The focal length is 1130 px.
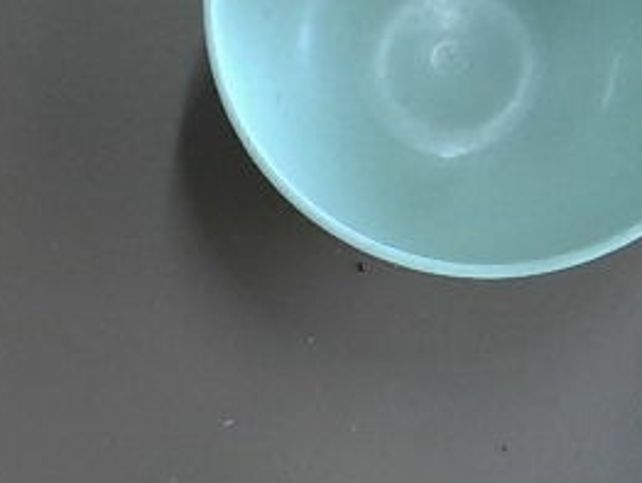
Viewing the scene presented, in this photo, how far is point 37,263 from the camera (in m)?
0.325

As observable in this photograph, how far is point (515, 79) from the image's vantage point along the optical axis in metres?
0.326

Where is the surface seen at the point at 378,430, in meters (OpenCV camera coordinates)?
(0.016, 0.054, 0.324)

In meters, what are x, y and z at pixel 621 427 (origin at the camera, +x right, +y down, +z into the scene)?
(0.084, 0.053, 0.327)

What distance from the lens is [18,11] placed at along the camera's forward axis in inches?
13.13

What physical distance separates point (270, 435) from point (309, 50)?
108 mm

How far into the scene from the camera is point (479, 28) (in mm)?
328

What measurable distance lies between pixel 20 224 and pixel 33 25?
5.9cm

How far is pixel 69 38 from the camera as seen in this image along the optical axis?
333 mm

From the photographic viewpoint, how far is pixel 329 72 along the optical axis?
1.047 ft

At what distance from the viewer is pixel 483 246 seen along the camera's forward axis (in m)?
0.285

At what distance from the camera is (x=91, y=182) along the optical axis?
0.328 metres

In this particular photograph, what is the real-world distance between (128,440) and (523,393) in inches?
4.45

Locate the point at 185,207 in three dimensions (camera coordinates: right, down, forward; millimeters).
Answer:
(-39, -10, 329)

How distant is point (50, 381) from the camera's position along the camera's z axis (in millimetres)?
321
